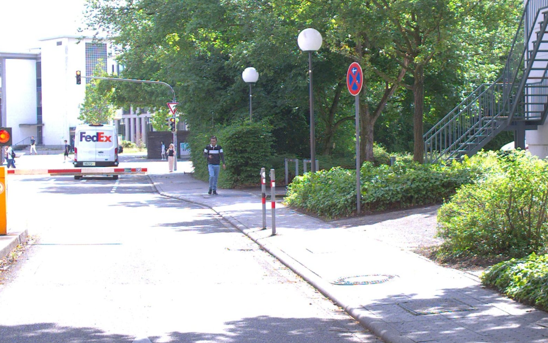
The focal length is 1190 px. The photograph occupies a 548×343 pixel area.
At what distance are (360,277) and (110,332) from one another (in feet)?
13.8

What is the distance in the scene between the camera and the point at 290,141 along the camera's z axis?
152 ft

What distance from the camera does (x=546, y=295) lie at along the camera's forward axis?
10.1m

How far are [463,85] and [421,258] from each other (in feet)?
85.6

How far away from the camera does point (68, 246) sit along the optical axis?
17535 mm

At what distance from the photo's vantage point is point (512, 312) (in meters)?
9.88

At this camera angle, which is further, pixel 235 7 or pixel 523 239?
pixel 235 7

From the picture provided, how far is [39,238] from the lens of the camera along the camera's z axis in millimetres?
18682

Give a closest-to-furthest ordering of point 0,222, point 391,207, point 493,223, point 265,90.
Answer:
1. point 493,223
2. point 0,222
3. point 391,207
4. point 265,90

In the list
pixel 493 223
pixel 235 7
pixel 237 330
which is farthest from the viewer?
pixel 235 7

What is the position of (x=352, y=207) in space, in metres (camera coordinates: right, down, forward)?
(1.42, 0.65, 21.74)

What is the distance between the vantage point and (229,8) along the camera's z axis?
43.6m

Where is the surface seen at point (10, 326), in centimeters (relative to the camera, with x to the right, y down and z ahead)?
(-213, 125, 966)

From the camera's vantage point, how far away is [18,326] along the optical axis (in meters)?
9.65

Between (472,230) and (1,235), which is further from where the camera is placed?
(1,235)

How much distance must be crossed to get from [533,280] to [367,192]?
1107 centimetres

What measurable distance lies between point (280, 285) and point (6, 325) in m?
3.77

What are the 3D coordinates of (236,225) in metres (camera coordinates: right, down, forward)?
(-0.71, 1.00, 22.36)

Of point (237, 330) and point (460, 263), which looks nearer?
point (237, 330)

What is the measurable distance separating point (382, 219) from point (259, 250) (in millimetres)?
4430

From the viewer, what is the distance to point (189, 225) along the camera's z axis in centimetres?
2266

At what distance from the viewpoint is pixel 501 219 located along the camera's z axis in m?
13.2

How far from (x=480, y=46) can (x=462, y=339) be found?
101ft
